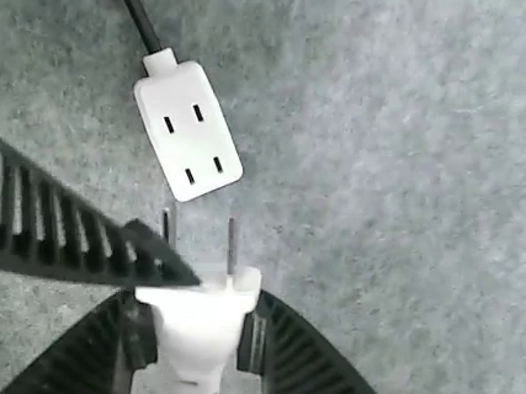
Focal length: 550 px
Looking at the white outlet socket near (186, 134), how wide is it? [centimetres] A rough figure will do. around 3 centimetres
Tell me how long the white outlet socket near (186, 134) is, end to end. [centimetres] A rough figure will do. around 6 centimetres
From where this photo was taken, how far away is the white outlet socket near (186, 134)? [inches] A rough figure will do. around 8 inches
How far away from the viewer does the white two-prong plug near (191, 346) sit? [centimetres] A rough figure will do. around 11 centimetres
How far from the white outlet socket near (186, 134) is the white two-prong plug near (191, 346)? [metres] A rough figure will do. around 0.12 metres
